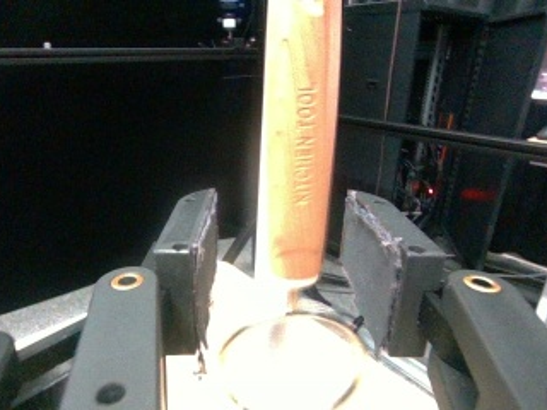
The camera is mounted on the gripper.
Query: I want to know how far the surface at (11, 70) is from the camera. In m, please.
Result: It's roughly 0.893 m from the lens.
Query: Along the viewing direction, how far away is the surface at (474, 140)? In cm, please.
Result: Roughly 92.6 cm.
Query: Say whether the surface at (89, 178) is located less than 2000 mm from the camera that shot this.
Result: yes
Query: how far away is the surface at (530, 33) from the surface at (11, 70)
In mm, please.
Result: I get 1605 mm.
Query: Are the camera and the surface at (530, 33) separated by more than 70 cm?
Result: yes
